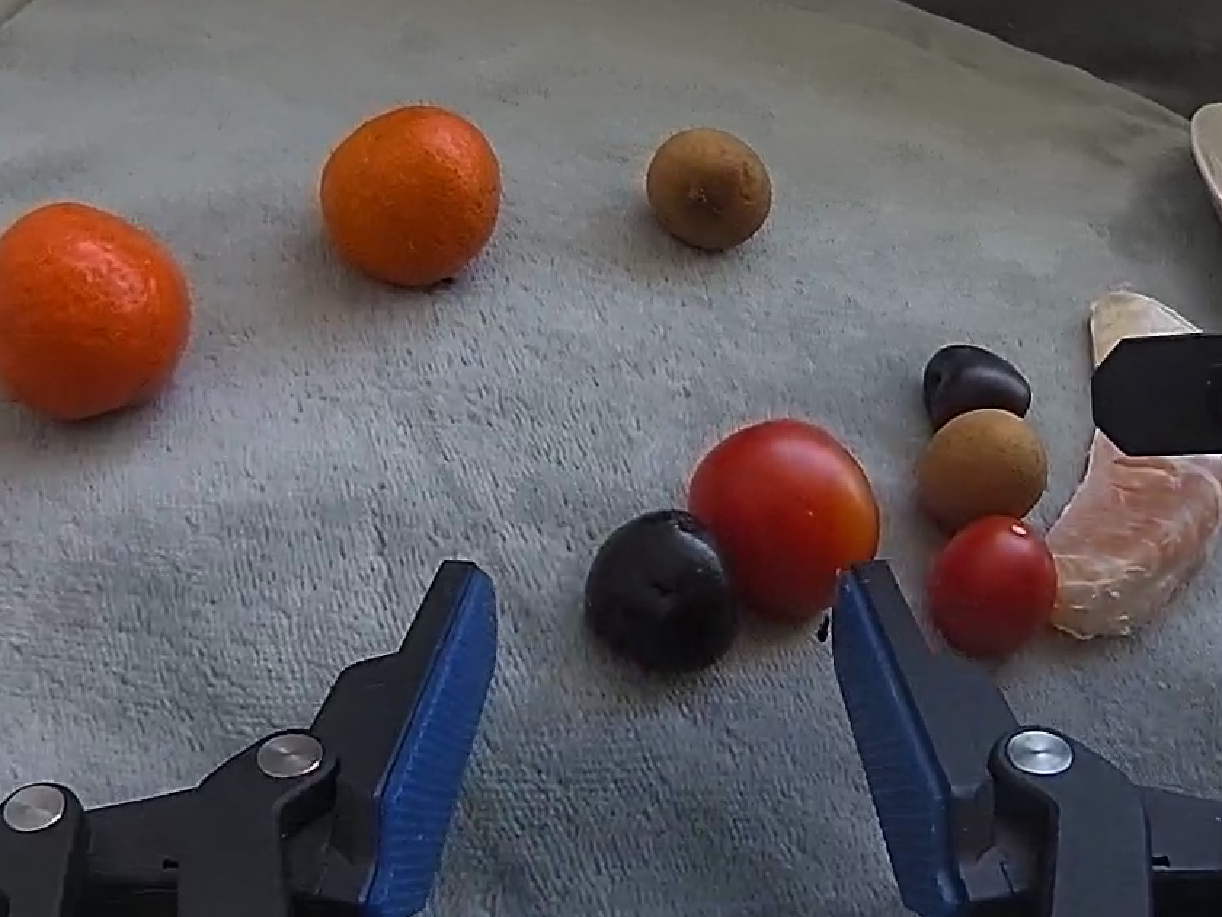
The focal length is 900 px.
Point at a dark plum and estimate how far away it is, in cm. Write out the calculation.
Location: (662, 609)
Edges: (591, 632), (724, 566)
Size in pixels = √((724 − 591)² + (632 − 566)²) = 148 px
Physical size ≈ 2.3 cm
Depth = focal length × physical size / size in pixels = 900 × 2.3 / 148 = 14.0 cm
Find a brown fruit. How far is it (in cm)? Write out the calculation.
Location: (709, 187)
Edges: (650, 160), (767, 219)
Size in pixels = √((767 − 650)² + (219 − 160)²) = 131 px
Physical size ≈ 3.0 cm
Depth = focal length × physical size / size in pixels = 900 × 3.0 / 131 = 20.6 cm
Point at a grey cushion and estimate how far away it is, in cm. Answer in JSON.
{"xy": [248, 550], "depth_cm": 12.8}
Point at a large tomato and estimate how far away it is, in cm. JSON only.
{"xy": [786, 514], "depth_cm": 13.9}
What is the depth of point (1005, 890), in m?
0.064
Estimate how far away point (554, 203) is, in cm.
20.3
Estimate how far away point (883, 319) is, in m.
0.209
